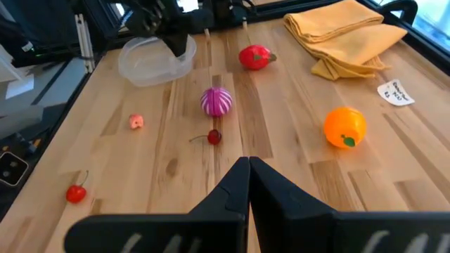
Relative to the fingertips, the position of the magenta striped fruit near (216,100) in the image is higher.
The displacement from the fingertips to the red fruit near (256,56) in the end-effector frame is 4.5 cm right, 2.7 cm up and 38.9 cm forward.
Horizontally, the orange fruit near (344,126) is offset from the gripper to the right.
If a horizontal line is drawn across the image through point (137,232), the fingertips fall above it.
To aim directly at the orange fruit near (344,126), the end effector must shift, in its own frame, down.
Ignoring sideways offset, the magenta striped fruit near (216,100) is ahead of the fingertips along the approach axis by 28.3 cm.
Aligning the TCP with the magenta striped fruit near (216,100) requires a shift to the left.
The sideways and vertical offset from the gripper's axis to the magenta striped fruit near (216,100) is 3.3 cm left and 3.9 cm down.
